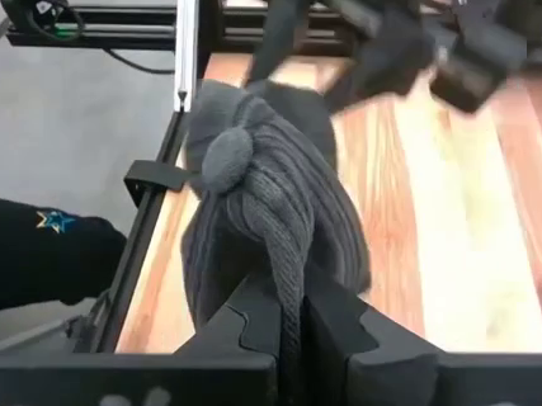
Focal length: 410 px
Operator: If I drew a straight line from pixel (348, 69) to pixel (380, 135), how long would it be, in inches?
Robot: 8.9 in
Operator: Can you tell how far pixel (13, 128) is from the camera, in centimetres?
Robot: 169.6 cm
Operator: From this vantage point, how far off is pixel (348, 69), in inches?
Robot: 8.7 in
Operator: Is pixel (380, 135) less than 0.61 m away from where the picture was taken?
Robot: yes
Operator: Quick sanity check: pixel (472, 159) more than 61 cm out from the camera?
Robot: no
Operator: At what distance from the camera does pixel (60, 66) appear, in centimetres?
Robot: 192.7 cm
